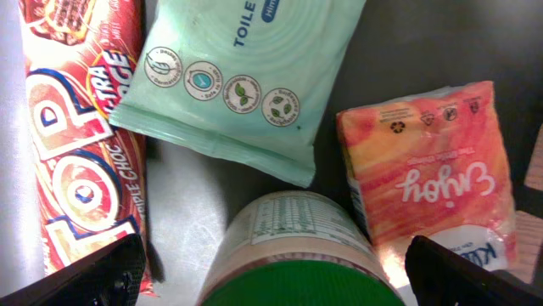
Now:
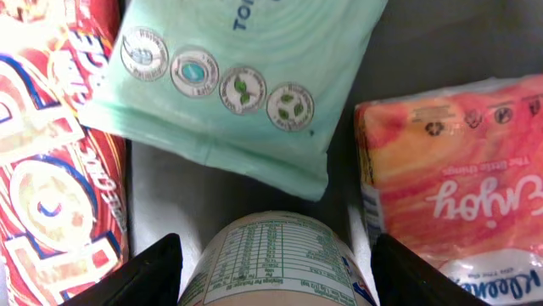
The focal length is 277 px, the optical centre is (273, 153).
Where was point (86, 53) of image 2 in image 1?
[116, 67]
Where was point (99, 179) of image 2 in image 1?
[124, 171]
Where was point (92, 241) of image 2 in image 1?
[118, 224]
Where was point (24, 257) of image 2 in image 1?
[60, 236]
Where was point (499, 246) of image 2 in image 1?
[458, 224]
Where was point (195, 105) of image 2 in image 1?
[203, 107]
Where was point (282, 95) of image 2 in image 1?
[274, 97]
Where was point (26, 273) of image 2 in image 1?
[63, 250]
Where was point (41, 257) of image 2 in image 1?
[75, 237]
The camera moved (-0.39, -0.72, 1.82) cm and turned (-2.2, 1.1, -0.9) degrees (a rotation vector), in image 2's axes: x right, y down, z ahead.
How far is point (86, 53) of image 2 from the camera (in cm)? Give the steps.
In image 1: (116, 67)
Lens distortion: small
Without the rotation = (116, 67) rotated by (2.2, -1.1, 0.9) degrees = (108, 52)
Shift in x = 108 − 86 = 22 px
Pixels from centre = 108 − 273 = -165 px
Depth = (focal length × move right − pixels from centre × move ahead) / shift = (277 × (-0.39) − (-165) × 1.82) / 22 = (-108.03 − (-300.3)) / 22 = 192.27 / 22 = 8.7 cm
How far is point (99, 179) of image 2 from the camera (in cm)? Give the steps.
In image 1: (124, 171)
Lens distortion: small
Without the rotation = (124, 171) rotated by (2.2, -1.1, 0.9) degrees = (117, 158)
Shift in y = 158 − 179 = -21 px
Pixels from centre = 158 − 153 = 5 px
Depth = (focal length × move down − pixels from centre × move ahead) / shift = (277 × (-0.72) − 5 × 1.82) / (-21) = (-199.44 − 9.1) / (-21) = -208.54 / (-21) = 9.9 cm
